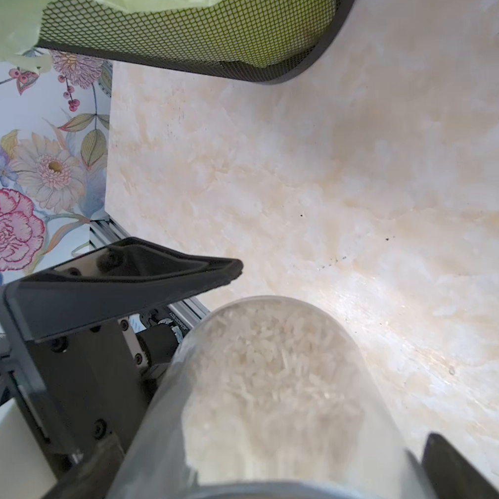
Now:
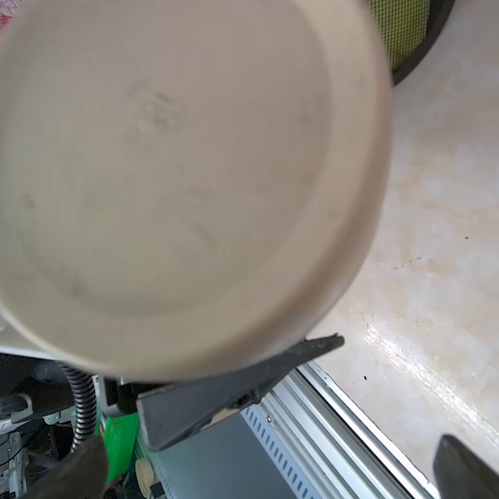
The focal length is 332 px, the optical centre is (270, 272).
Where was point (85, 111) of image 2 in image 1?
moved
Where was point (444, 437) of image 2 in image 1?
on the gripper
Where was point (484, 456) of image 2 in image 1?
[409, 438]
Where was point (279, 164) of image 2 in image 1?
moved
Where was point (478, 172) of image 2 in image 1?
[396, 171]
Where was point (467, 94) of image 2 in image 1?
[382, 83]
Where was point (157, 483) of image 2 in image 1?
hidden
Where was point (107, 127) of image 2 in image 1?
out of view
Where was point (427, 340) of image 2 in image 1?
[356, 336]
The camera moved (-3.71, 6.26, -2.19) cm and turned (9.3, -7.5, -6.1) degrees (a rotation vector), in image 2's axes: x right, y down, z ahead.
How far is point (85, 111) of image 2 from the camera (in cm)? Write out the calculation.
In image 1: it moved, so can't triangulate
Depth by eye: about 5.8 cm
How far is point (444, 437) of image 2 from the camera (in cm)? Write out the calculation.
In image 1: it moves with the camera, so can't triangulate
Depth by eye: about 9.3 cm
